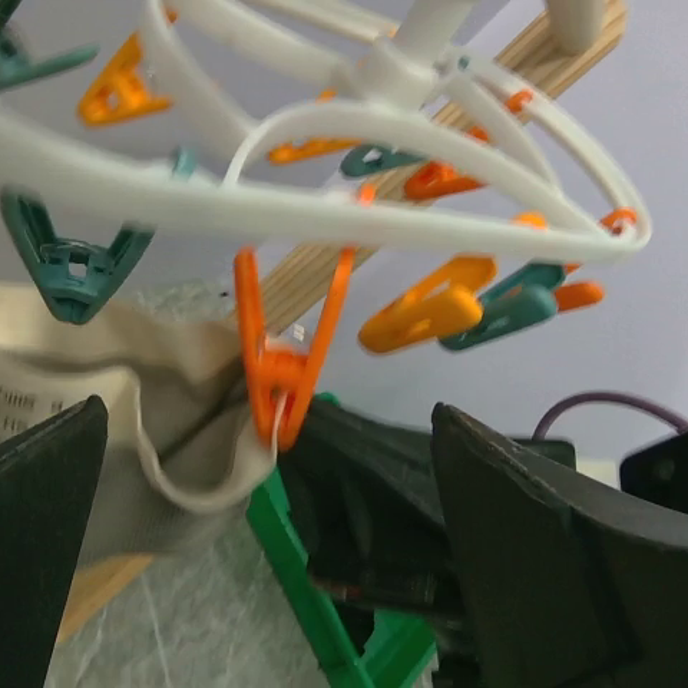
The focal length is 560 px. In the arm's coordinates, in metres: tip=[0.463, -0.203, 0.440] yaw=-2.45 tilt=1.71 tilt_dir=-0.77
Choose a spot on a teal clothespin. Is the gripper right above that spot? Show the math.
Teal clothespin: pixel (73, 297)
Spot straight below the gripper: (175, 490)
Gap right in the picture ~ -0.056 m
Gap up in the picture ~ 0.017 m
Picture right, in the arm's axes = (cos(yaw), sin(yaw)) = (cos(-2.45), sin(-2.45)) = (-0.770, -0.638)
Picture up, in the arm's axes = (-sin(yaw), cos(yaw)) = (0.638, -0.770)
Move = gap right * picture right + gap up * picture up = -0.056 * (-0.770, -0.638) + 0.017 * (0.638, -0.770) = (0.054, 0.023) m
New position = tip + move = (0.463, -0.203) + (0.054, 0.023) = (0.517, -0.180) m
Length of the move = sqrt(0.054**2 + 0.023**2) = 0.059 m
Lined up (within 0.02 m)? 0.059 >= 0.02, so no
